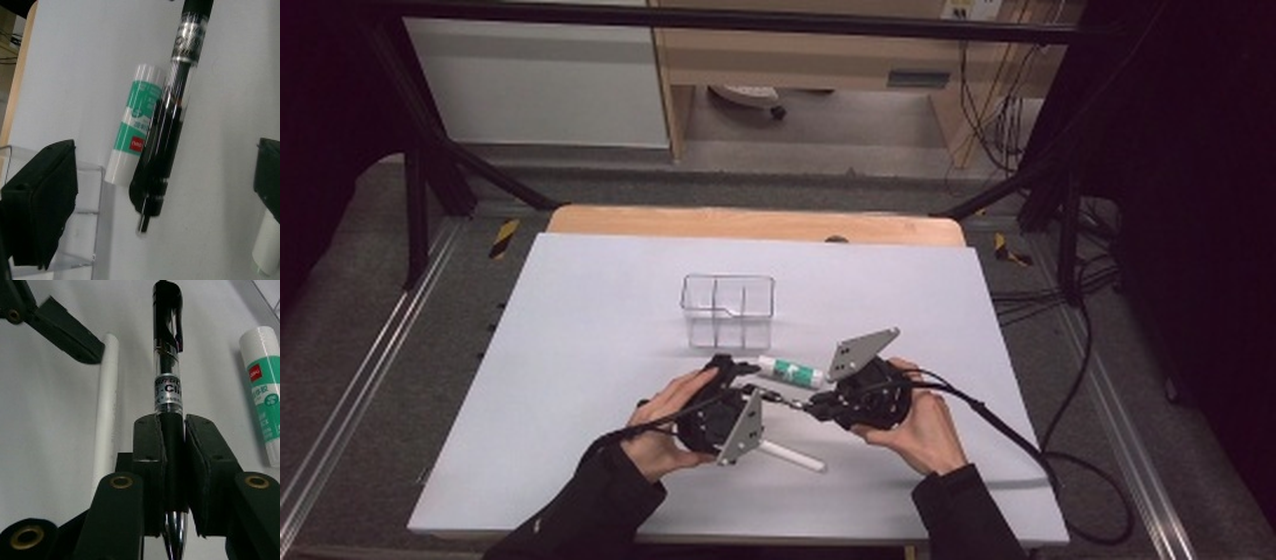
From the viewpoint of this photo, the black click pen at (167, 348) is 11.5 centimetres away.
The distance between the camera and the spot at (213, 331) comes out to 22.5 centimetres.
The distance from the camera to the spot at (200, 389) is 20.6 centimetres.
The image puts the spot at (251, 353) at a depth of 19.3 centimetres.
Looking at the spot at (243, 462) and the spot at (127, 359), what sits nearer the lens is the spot at (243, 462).
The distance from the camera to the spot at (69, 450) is 19.2 centimetres.
